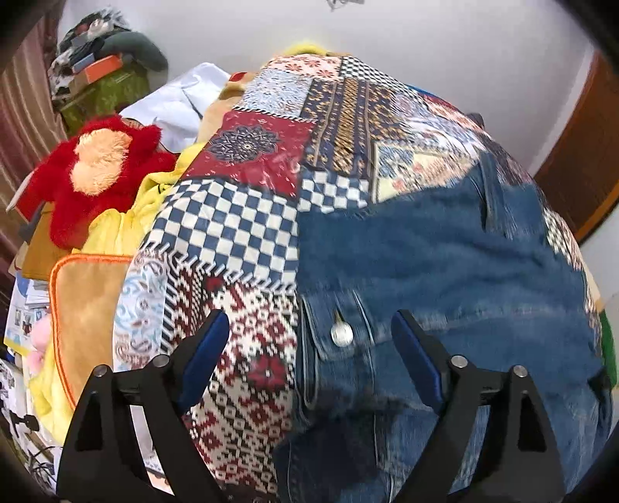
<question>how far away is point 158,187 from the camera in this shot
Answer in a sentence.</question>
<answer>Point 158,187 sits about 0.298 m away.</answer>
<question>How far back from point 375,393 is the denim jacket at pixel 445,271 along the optical axis? Answer in a sentence.</question>
<answer>It's 0.045 m farther away.</answer>
